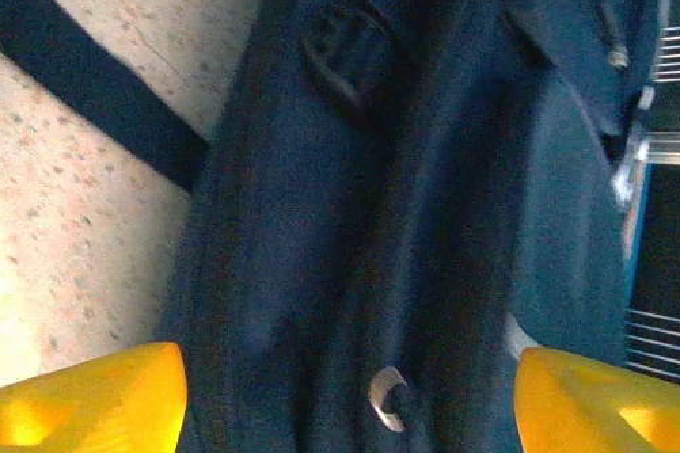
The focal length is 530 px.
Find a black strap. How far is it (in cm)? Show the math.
Position in the image: (44, 61)
Opposite edges: (14, 63), (66, 13)
Span in pixels = sqrt((66 - 14)^2 + (63 - 13)^2) = 72 px
Real span ≈ 2.3 cm
Distance from the camera = focal length * real span / span in pixels = 530 * 2.3 / 72 = 16.9 cm
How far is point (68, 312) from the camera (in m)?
0.175
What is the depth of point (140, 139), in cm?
19.0
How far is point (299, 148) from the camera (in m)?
0.164
